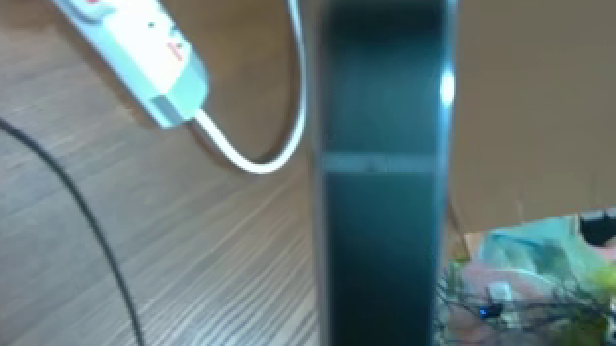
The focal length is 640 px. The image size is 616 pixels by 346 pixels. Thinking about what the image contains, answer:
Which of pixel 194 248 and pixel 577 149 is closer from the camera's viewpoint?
pixel 194 248

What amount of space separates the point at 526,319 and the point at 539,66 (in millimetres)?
1782

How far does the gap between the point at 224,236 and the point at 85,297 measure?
0.459ft

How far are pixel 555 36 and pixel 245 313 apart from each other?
55.6 cm

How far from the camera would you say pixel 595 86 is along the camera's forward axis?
0.83 m

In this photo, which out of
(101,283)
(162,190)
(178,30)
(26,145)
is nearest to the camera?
(26,145)

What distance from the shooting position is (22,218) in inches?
15.64

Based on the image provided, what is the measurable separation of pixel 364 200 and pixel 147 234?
0.44 metres

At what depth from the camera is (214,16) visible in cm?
58.3

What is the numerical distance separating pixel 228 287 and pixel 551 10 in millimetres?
562

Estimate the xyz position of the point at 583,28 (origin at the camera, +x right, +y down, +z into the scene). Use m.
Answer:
(0.363, -0.190, 0.801)

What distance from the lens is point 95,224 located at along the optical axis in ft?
1.44

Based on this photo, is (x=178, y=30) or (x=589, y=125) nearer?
(x=178, y=30)

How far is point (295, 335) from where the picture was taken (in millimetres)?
599

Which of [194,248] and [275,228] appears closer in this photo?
[194,248]

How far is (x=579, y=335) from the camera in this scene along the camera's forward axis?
2230 mm

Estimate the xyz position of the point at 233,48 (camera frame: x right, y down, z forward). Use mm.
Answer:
(-66, -114, 597)

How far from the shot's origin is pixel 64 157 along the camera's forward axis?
42.7 cm

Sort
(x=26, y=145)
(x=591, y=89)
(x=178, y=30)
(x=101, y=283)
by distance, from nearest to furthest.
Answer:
(x=26, y=145), (x=101, y=283), (x=178, y=30), (x=591, y=89)

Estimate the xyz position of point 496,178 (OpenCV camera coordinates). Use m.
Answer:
(0.287, 0.009, 0.948)

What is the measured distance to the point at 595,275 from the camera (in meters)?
2.24

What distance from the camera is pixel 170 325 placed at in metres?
0.48
